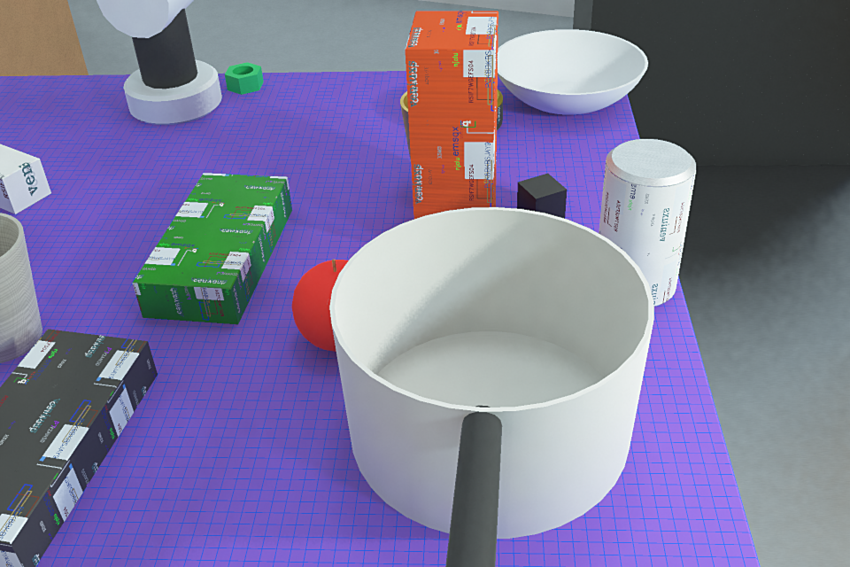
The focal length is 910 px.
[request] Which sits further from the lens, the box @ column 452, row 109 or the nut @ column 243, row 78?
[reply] The nut
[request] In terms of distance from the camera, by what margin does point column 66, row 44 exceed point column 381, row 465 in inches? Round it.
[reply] 79 inches
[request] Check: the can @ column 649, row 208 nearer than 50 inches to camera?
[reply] Yes
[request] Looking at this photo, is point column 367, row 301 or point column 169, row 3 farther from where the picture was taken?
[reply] Point column 169, row 3
